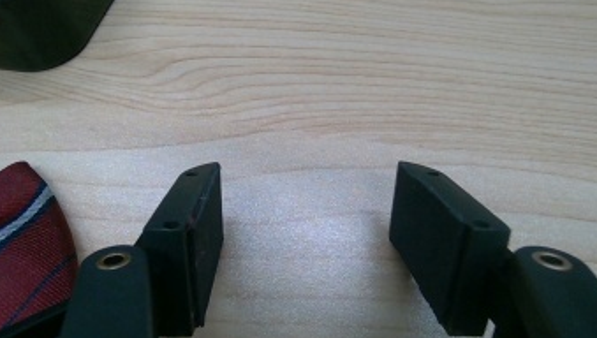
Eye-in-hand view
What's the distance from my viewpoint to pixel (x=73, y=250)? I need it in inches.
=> 3.9 inches.
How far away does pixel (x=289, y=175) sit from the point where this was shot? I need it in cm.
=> 11.9 centimetres.
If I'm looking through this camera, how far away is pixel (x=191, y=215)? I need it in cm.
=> 7.0 centimetres.
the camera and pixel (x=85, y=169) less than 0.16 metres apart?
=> Yes.
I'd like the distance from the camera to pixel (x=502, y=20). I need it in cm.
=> 16.2 centimetres.
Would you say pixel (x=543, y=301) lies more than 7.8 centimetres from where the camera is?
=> No.
